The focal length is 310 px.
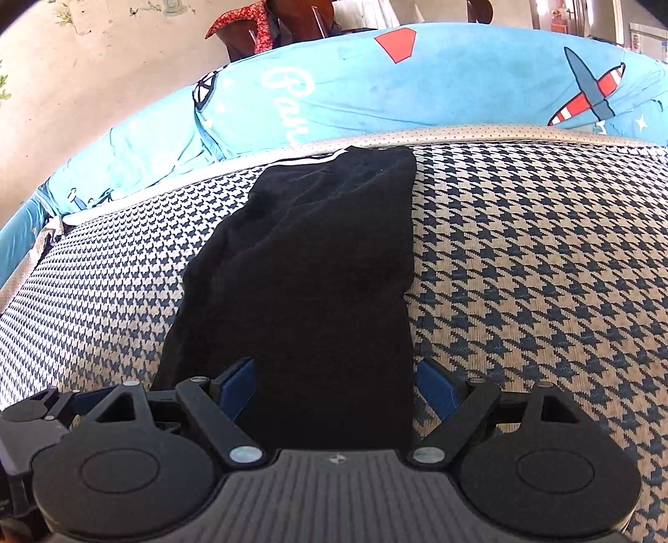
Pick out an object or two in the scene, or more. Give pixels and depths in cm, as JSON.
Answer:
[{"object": "houndstooth cover", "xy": [543, 271], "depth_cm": 20.7}, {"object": "black garment", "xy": [308, 267], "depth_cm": 23.8}, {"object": "white-striped hem", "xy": [308, 161], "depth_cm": 37.7}]

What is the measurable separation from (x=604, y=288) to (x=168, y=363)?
1.156ft

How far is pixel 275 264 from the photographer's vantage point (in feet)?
0.806

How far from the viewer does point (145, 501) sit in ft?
0.122

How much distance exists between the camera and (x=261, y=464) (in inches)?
2.11

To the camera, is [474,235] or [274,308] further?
[474,235]

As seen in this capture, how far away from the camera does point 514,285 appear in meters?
0.208

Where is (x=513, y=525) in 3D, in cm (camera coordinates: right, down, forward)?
(2.9, 3.8, 3.3)

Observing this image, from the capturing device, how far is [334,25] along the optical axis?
3.515ft

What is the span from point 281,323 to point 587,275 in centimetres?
24.4

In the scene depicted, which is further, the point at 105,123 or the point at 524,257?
the point at 105,123

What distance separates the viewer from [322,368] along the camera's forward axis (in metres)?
0.192

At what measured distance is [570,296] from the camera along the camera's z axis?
7.27 inches

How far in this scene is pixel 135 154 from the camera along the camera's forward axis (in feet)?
1.654

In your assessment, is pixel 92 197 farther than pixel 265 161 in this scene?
Yes

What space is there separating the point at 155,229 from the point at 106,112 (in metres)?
1.270

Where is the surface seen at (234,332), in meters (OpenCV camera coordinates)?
(-0.076, 0.032, 0.223)

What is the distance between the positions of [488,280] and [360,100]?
32.4cm
